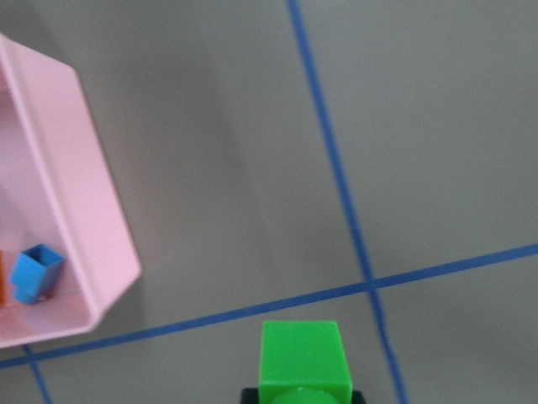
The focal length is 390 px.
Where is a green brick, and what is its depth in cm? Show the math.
Pixel: (303, 364)
Endpoints: (261, 362), (346, 362)
Span in pixels = 346 - 261 = 85 px
True span ≈ 3.1 cm
Distance from the camera = focal length × true span / span in pixels = 390 × 3.1 / 85 = 14.2 cm
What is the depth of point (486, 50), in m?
0.331
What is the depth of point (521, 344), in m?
0.364
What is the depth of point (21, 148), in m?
0.406
